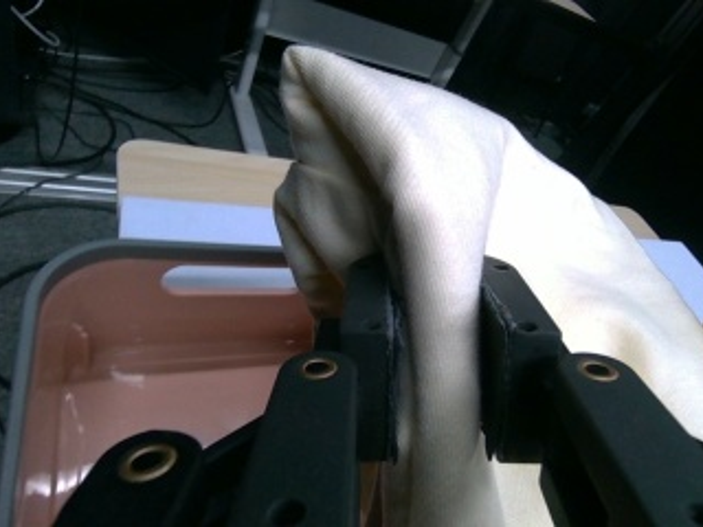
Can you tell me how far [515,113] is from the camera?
8.567 ft

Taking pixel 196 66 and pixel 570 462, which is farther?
pixel 196 66

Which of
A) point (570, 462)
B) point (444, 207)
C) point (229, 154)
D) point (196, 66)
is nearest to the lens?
point (570, 462)

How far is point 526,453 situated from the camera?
0.252ft

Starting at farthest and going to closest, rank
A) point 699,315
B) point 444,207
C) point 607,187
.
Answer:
point 607,187
point 699,315
point 444,207

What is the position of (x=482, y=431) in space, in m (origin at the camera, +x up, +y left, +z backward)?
(-0.030, -0.024, -0.084)

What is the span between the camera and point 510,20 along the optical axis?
2.154 metres

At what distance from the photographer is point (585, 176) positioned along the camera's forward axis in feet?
5.310

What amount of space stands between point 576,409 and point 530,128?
2926 millimetres

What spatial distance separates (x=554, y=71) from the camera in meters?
2.435

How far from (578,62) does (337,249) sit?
9.256 feet

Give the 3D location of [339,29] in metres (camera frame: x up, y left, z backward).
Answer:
(0.814, 0.039, -1.653)

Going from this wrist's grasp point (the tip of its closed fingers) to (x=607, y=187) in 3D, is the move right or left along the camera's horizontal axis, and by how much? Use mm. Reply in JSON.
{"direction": "right", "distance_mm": 898}

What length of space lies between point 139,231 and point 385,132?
0.313 m

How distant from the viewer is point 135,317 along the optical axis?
274mm

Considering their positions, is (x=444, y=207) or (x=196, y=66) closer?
(x=444, y=207)

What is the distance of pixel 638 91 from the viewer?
146.8cm

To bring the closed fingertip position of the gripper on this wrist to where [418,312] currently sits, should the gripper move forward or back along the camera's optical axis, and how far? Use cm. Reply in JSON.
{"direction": "back", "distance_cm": 2.6}

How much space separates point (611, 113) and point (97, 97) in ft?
5.386

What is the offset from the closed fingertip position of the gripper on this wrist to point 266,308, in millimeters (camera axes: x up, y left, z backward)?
(-22, 71, -192)

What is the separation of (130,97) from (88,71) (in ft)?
0.494

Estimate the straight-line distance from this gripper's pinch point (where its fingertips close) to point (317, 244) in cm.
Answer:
2.9

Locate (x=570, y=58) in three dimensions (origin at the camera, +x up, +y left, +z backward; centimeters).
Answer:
(107.3, -114.2, -239.3)

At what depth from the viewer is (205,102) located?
163.1 cm

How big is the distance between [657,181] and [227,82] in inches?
59.94

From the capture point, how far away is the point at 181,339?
0.301m
